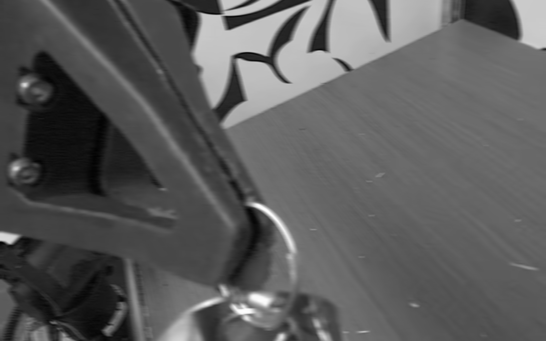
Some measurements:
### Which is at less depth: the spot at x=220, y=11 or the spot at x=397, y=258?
the spot at x=397, y=258

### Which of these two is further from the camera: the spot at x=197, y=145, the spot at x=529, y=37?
the spot at x=529, y=37

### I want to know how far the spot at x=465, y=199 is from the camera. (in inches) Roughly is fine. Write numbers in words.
nineteen inches

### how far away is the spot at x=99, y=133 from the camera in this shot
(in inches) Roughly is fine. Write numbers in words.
four inches

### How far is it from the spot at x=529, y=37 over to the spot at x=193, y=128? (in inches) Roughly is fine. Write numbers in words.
thirty-two inches

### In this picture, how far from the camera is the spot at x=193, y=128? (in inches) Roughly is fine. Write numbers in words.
three inches

